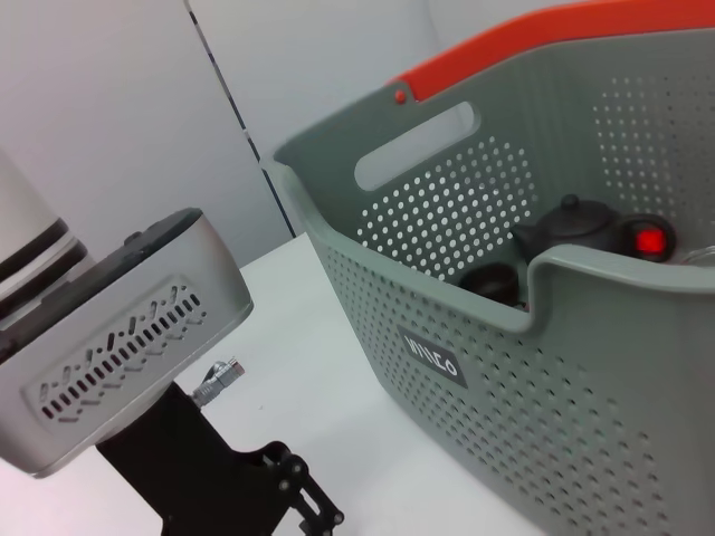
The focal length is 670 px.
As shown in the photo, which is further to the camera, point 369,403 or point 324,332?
point 324,332

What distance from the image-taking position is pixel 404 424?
0.456m

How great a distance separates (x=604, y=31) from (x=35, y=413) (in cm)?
41.5

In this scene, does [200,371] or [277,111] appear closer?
[200,371]

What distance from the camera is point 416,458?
426mm

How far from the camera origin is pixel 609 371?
22.0 cm

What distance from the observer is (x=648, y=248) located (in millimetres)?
504

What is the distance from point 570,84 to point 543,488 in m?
0.316

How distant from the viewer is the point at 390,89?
1.587 ft

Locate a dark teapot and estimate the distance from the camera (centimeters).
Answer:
(570,229), 49.8 centimeters

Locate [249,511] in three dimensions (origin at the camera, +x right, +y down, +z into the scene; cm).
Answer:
(-5.2, 11.0, 31.1)

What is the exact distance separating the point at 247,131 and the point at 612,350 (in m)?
0.800

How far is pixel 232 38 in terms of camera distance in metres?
0.888

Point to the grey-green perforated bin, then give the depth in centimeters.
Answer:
[537, 345], 24.5 centimeters

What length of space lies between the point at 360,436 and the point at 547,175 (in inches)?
10.06

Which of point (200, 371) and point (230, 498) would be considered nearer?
point (230, 498)

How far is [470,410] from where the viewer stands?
0.331m

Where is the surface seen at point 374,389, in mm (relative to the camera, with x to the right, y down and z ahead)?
(8, 87, 503)

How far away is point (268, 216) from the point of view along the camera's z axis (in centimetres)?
98.9
